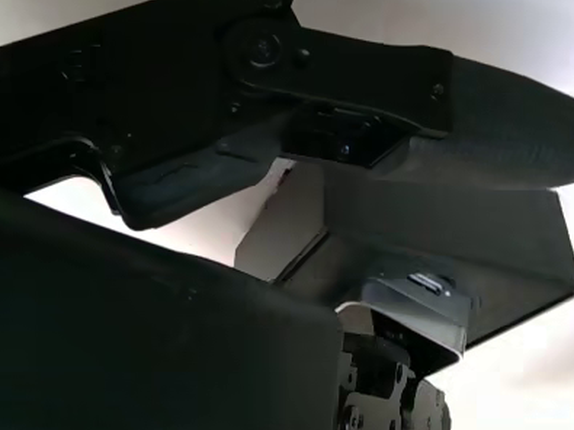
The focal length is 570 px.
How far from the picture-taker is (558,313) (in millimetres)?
284

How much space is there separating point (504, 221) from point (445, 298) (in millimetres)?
30

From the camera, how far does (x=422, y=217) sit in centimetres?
16.2

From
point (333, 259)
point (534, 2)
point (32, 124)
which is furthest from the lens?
point (333, 259)

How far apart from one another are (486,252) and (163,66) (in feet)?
0.39

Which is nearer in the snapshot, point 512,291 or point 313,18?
point 313,18

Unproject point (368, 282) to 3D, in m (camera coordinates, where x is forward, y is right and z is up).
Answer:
(0.166, 0.023, -0.019)

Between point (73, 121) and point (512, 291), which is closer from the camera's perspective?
point (73, 121)

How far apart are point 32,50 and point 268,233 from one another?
0.414ft

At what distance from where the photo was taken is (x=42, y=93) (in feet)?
0.24

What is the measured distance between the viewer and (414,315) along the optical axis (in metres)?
0.17

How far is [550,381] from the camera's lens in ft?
1.27

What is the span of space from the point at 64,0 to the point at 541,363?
0.34 m

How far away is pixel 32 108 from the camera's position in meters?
0.07

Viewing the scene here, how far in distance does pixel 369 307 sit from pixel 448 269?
0.03 meters

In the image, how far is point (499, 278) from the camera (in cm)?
16.5

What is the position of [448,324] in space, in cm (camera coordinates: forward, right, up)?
(17.2, 4.8, -3.3)

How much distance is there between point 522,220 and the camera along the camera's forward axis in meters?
0.18

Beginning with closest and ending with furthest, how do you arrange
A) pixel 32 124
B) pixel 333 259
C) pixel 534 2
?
pixel 32 124 → pixel 534 2 → pixel 333 259

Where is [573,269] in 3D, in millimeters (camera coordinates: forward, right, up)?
(175, 88, -17)

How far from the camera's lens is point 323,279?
0.17m

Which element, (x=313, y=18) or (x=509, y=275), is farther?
(x=509, y=275)

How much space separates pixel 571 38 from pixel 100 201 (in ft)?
0.55
